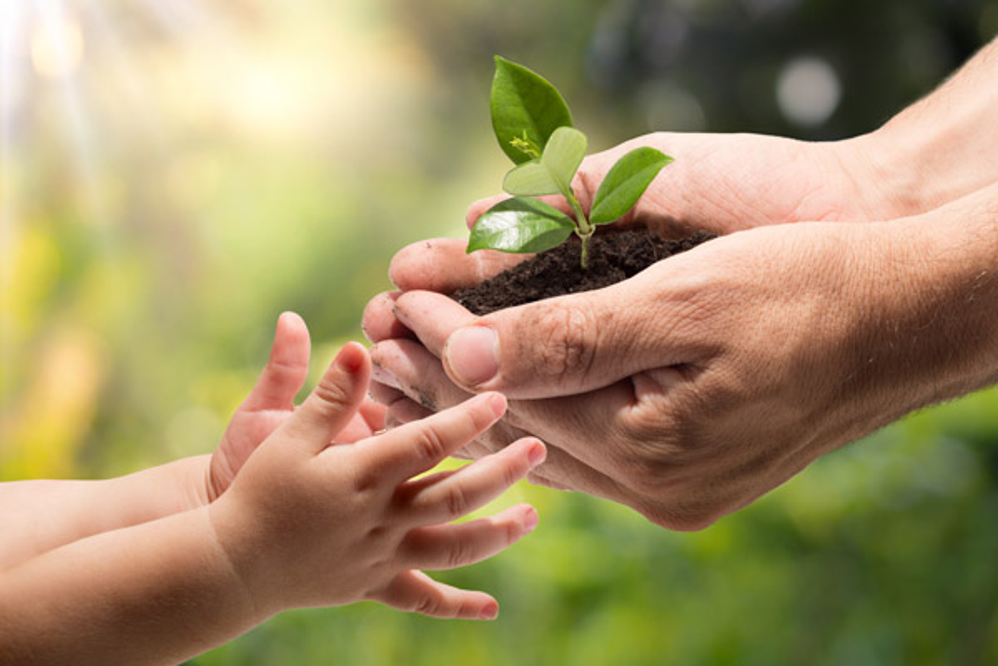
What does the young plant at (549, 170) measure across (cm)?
I'd say 6.2 centimeters.

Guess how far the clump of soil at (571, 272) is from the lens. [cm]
The clump of soil at (571, 272) sits about 45.1 centimeters away.

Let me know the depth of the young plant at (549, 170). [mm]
The depth is 431 millimeters.

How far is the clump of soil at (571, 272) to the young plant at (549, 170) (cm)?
I get 3.7 centimeters.

